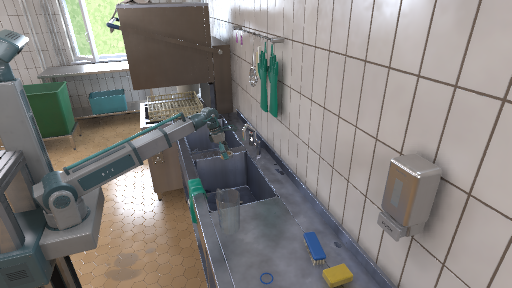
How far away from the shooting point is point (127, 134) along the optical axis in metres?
4.56

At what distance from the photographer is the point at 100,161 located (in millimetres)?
1198

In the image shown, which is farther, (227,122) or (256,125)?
(227,122)

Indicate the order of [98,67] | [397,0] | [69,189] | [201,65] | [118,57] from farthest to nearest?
[118,57]
[98,67]
[201,65]
[69,189]
[397,0]

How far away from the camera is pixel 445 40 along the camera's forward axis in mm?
748

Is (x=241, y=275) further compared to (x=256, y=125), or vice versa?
(x=256, y=125)

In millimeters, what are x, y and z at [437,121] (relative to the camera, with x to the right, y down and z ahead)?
(489, -61, 807)

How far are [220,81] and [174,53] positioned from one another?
0.46m

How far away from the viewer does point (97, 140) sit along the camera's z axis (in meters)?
4.39

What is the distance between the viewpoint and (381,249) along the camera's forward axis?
112.2 cm

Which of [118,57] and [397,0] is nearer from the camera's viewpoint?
[397,0]

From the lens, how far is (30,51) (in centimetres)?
450.2

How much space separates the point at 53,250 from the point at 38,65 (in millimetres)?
4631

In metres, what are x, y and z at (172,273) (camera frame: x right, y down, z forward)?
(-0.631, 0.979, 2.262)

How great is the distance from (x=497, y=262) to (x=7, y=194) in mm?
1641

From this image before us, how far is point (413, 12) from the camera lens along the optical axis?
0.82 m

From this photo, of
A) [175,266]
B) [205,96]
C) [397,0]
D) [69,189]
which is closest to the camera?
[397,0]

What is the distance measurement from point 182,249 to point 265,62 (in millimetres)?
1674

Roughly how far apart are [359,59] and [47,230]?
1336 mm

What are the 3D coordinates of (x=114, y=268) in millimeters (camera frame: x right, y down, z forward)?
(-1093, 962, 2313)

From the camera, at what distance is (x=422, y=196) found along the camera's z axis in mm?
821

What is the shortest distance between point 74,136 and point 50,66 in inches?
47.03

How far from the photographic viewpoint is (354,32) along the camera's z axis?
1067 mm
